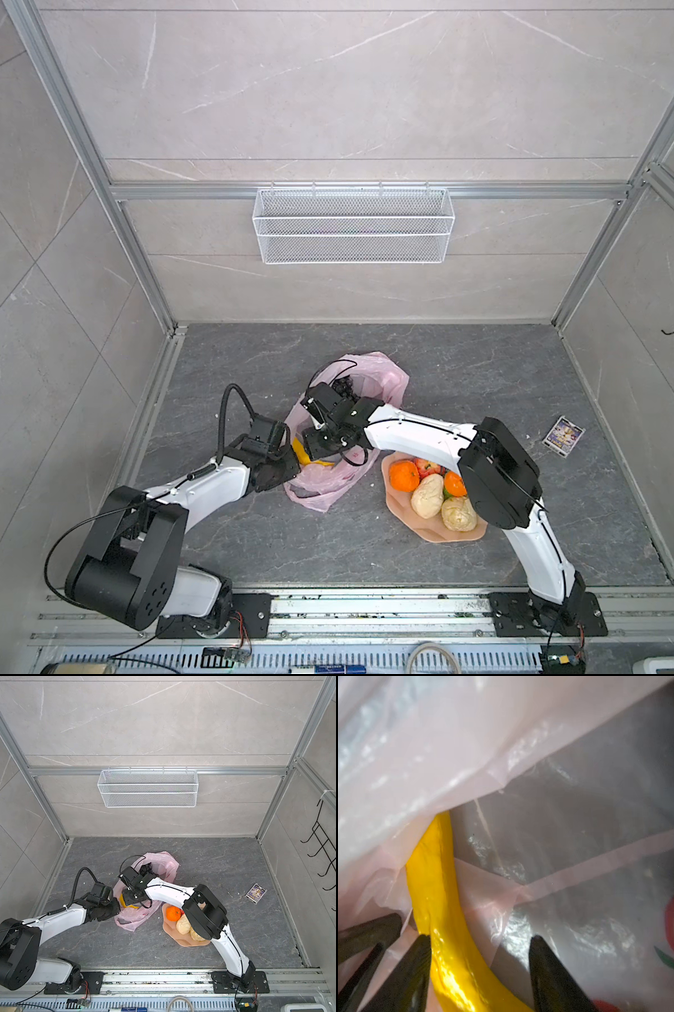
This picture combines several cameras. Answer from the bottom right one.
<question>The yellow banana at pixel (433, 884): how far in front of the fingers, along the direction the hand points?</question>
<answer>34 millimeters</answer>
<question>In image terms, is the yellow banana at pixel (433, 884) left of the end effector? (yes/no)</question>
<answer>yes</answer>
